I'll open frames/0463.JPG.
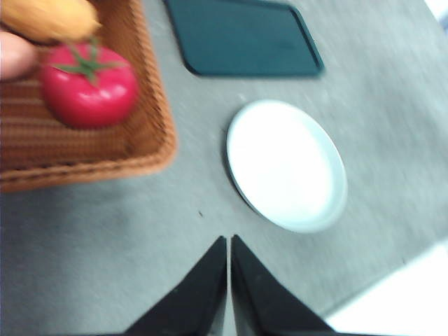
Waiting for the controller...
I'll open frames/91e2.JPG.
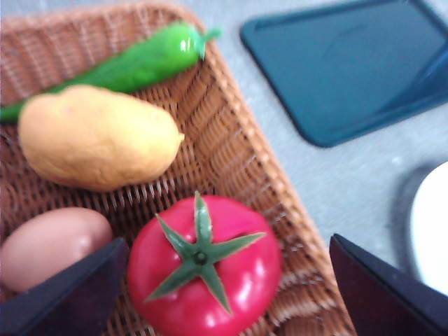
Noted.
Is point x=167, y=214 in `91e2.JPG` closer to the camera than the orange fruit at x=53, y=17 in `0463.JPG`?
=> yes
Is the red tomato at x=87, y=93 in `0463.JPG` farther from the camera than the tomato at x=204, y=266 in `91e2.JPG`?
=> yes
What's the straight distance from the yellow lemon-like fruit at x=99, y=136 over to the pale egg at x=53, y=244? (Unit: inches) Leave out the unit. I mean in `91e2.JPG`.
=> 2.5
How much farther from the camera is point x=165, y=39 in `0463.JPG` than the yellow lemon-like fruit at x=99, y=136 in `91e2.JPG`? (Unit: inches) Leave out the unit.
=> 9.8
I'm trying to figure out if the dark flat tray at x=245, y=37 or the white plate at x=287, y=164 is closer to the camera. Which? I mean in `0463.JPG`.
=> white plate
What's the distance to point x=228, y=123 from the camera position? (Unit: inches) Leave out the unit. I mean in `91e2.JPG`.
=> 8.6
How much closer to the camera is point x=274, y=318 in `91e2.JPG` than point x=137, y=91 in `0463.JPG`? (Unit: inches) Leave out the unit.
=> 3.8
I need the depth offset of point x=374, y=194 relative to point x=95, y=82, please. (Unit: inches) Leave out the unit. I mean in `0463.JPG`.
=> 9.0
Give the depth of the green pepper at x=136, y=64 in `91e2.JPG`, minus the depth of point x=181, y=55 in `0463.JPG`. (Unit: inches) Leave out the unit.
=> -8.2
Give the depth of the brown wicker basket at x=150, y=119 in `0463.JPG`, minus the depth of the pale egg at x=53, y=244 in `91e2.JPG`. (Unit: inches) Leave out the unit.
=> 5.8
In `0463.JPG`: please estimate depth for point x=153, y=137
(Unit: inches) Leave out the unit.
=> 12.2
